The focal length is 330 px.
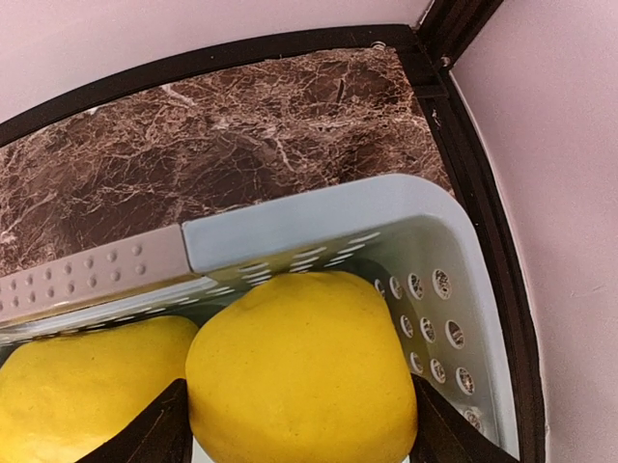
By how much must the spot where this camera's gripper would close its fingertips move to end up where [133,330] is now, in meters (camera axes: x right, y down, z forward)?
(-0.062, -0.015, 0.016)

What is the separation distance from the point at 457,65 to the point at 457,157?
0.303 feet

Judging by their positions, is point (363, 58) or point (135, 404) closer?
point (135, 404)

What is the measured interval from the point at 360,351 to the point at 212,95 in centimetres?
15.1

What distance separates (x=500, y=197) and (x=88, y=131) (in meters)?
0.284

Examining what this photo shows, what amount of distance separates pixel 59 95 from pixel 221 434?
22.6 cm

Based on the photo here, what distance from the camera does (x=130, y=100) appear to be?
16.0 cm

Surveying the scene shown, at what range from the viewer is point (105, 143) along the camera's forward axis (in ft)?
0.508

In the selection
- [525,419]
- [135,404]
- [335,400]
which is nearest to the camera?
[335,400]

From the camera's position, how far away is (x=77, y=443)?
0.253ft

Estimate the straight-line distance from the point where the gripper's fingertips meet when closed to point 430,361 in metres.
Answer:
0.044

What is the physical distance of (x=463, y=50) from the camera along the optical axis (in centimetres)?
21.0

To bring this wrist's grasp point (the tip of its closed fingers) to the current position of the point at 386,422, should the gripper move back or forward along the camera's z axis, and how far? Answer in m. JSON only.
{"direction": "back", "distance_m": 0.025}

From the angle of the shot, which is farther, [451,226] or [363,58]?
[363,58]

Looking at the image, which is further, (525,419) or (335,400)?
(525,419)

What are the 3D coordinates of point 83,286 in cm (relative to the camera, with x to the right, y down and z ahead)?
(-4.8, 1.2, 6.3)

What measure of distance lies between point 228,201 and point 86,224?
7.7 cm

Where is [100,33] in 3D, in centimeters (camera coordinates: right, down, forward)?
(-11.7, -11.7, 14.5)

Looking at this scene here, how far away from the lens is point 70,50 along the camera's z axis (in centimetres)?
14.5

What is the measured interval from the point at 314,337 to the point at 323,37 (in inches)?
7.81

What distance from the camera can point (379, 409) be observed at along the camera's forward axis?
0.226 ft

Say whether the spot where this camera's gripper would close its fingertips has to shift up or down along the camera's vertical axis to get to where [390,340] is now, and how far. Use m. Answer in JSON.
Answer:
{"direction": "up", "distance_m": 0.024}

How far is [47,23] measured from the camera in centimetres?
11.9

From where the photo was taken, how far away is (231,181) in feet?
0.516

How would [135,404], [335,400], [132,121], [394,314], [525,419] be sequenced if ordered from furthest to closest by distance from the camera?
[525,419], [132,121], [394,314], [135,404], [335,400]

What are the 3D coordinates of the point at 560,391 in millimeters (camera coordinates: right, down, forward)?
(200, 122, 178)

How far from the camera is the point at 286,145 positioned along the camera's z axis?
6.44 inches
